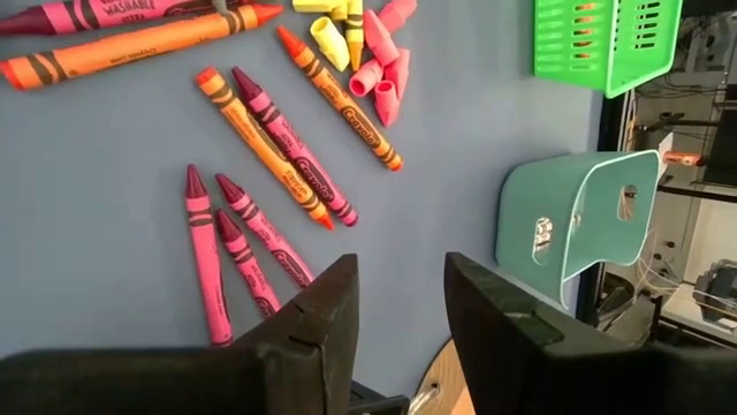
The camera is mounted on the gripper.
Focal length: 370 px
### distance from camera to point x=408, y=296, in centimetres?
24.4 cm

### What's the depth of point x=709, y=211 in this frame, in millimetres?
3683 mm

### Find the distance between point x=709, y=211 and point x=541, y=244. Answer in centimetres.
475.9 cm

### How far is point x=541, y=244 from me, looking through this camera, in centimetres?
25.1 cm

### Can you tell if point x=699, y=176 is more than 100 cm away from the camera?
yes

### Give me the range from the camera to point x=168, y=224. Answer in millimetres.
147 mm

